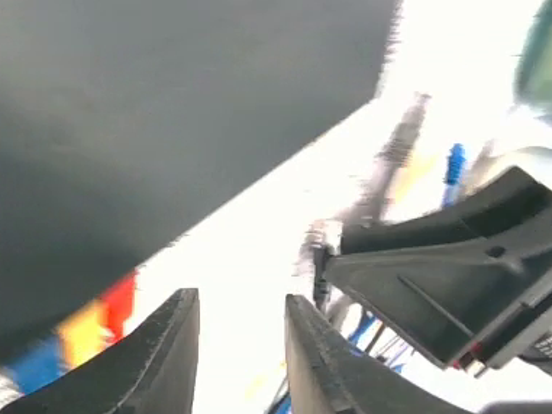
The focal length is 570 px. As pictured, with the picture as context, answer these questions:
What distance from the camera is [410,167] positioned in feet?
1.24

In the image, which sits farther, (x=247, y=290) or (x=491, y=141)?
(x=491, y=141)

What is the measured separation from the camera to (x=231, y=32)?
12.8 centimetres

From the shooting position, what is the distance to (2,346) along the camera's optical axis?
11.1 cm

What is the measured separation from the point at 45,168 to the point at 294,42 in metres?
0.08

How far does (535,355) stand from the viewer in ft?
1.01

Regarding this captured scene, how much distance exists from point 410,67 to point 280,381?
0.21 meters

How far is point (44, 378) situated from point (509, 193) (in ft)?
0.83

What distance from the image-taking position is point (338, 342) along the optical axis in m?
0.10

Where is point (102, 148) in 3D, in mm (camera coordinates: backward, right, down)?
(-111, -34, -12)

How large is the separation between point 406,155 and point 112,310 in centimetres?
24.9

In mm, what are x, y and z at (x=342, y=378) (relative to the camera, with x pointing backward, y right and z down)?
(-86, 10, 26)

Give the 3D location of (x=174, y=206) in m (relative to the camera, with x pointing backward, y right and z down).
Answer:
(-0.140, -0.025, 0.000)

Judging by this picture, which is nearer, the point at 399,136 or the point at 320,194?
the point at 320,194

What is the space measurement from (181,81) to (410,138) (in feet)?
0.82

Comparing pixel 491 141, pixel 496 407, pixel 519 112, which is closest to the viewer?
pixel 496 407

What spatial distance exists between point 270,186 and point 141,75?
4.77 inches

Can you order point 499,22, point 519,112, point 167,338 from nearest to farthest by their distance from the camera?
point 167,338, point 499,22, point 519,112

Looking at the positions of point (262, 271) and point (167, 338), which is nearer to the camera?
point (167, 338)

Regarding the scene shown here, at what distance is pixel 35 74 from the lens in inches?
3.59

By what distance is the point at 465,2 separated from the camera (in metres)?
0.31

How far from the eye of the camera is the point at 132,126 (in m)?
0.12

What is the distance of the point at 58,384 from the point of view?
0.08 metres
